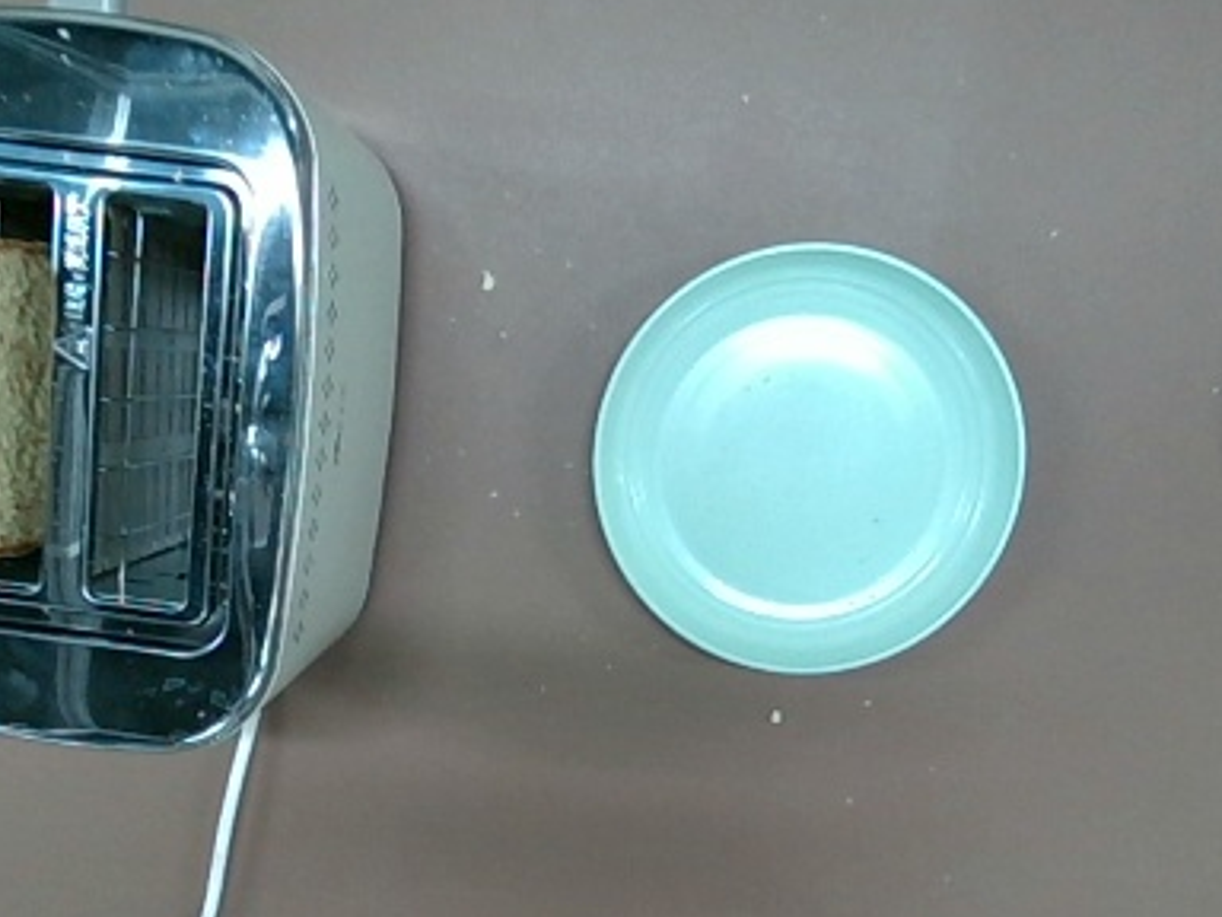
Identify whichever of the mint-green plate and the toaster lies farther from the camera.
the mint-green plate

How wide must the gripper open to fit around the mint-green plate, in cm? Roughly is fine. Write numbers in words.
twenty centimetres

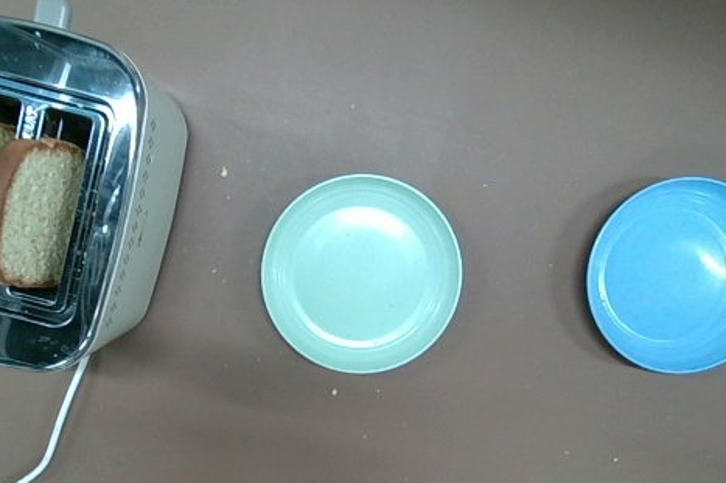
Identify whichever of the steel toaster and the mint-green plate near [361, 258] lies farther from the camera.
the mint-green plate

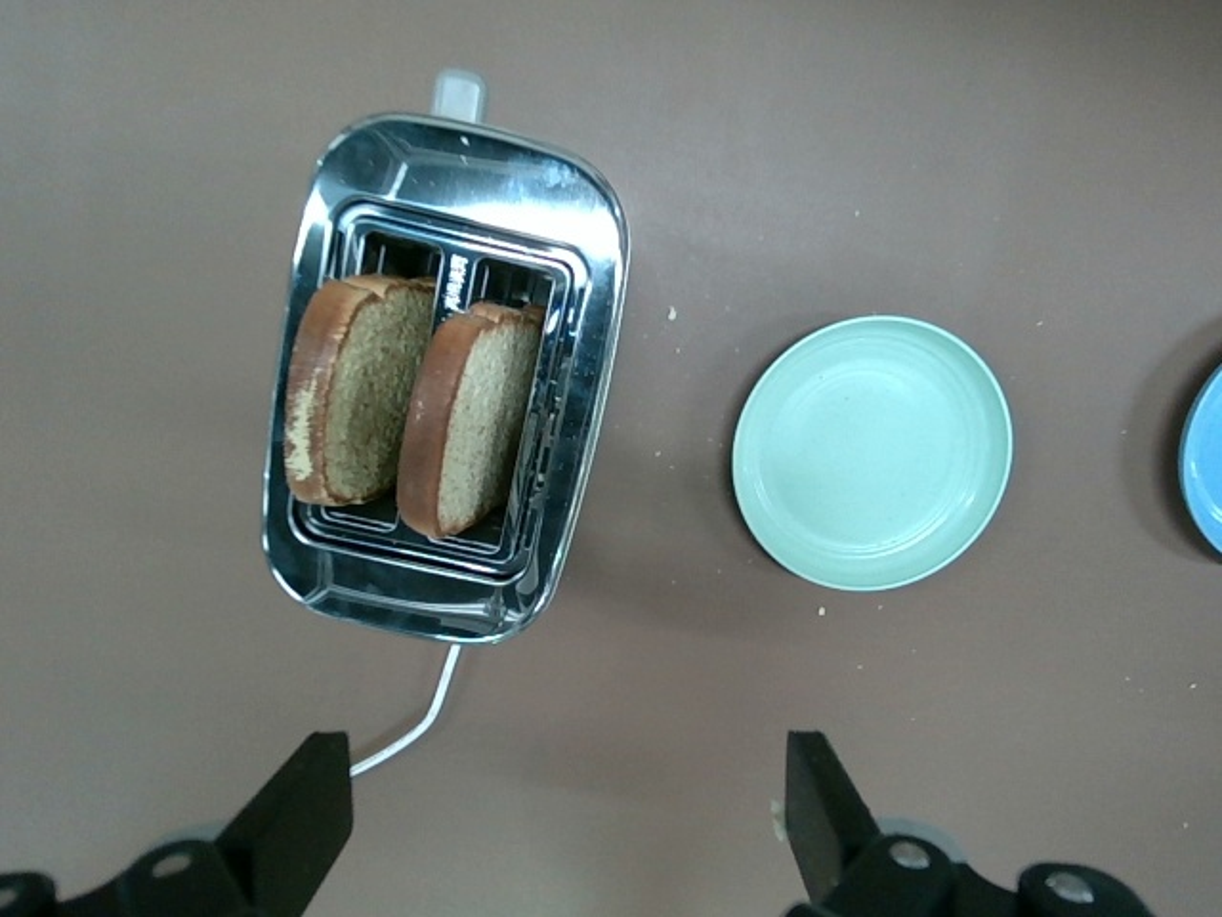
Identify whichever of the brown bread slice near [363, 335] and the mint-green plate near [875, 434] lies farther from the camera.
the mint-green plate

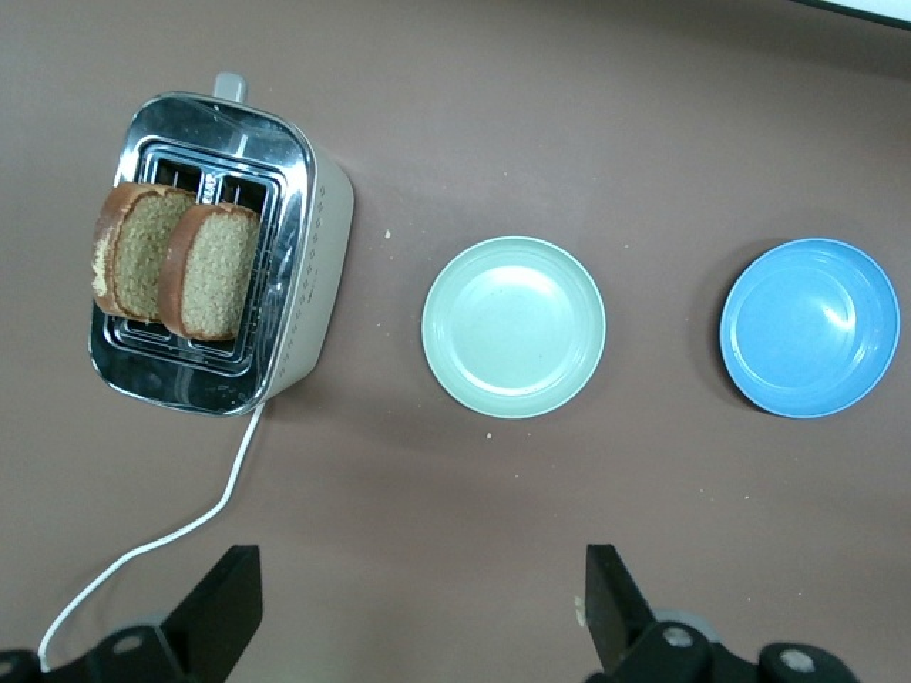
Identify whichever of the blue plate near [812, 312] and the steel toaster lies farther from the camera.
the blue plate

